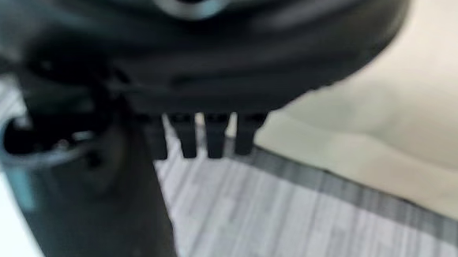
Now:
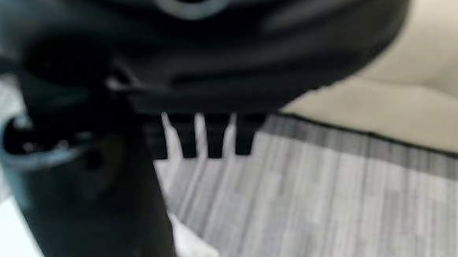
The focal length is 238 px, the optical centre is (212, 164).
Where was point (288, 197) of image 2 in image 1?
[237, 225]
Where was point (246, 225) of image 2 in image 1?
[192, 250]
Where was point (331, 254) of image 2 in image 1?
out of view
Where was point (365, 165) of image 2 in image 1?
[317, 200]
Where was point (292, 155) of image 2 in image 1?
[248, 182]
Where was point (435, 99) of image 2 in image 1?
[373, 151]
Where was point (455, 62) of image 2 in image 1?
[385, 123]
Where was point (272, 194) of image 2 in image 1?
[222, 221]
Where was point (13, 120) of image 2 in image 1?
on the gripper
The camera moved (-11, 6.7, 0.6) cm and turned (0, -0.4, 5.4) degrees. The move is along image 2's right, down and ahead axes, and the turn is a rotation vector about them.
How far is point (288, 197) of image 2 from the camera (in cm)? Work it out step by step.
Match in image 1: (237, 225)
Lens distortion: small
Without the rotation = (237, 225) rotated by (0, 0.4, -5.4) degrees = (244, 222)
Shift in x = 244 - 288 = -44 px
Pixels from centre = 244 - 212 = 32 px
Depth = (focal length * move right - pixels from centre * move ahead) / shift = (238 * (-11) - 32 * 0.6) / (-44) = (-2618 - 19.2) / (-44) = -2637.2 / (-44) = 59.9 cm
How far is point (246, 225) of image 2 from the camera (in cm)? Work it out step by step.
Match in image 1: (192, 250)
Lens distortion: small
Without the rotation = (192, 250) rotated by (0, 0.4, -5.4) degrees = (202, 251)
Shift in x = 202 - 246 = -44 px
Pixels from centre = 202 - 212 = -10 px
Depth = (focal length * move right - pixels from centre * move ahead) / shift = (238 * (-11) - (-10) * 0.6) / (-44) = (-2618 - (-6)) / (-44) = -2612 / (-44) = 59.4 cm
